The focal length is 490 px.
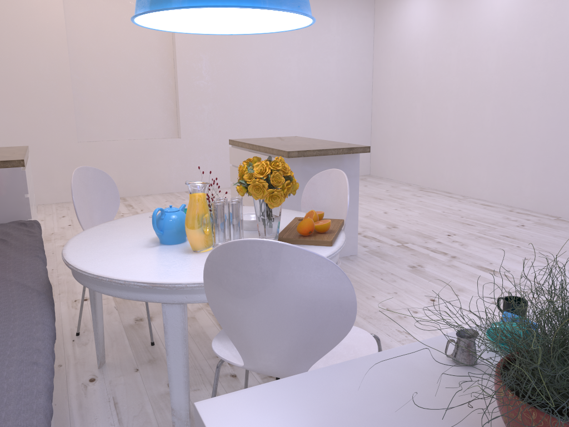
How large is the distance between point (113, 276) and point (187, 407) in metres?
0.50

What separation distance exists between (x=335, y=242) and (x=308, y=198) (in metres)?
0.66

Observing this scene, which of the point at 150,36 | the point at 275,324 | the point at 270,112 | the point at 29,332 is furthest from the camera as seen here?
the point at 270,112

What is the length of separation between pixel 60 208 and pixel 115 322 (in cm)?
338

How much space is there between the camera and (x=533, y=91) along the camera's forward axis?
5.00 m

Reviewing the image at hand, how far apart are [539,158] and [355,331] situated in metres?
4.28

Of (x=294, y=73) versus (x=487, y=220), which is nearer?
(x=487, y=220)

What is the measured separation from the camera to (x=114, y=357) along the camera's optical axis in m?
2.33

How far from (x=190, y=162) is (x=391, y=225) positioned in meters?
2.98

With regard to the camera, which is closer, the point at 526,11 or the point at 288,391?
the point at 288,391

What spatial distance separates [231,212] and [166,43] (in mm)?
5025

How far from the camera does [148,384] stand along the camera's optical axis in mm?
2102

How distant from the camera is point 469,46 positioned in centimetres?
568

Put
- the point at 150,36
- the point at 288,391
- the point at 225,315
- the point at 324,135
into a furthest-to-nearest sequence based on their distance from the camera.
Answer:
1. the point at 324,135
2. the point at 150,36
3. the point at 225,315
4. the point at 288,391

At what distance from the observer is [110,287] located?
5.29ft

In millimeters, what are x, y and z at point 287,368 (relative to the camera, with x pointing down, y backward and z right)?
(414, -1318, 7)

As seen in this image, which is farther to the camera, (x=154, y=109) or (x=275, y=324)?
(x=154, y=109)

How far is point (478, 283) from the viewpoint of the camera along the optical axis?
318 cm

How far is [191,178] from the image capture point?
651 centimetres

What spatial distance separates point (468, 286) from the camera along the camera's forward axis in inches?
124

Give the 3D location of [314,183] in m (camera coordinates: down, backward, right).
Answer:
(-0.16, -2.52, 0.16)

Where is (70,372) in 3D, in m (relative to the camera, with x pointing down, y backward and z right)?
(0.71, -2.20, -0.96)

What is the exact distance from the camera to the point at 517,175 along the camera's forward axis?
529 centimetres
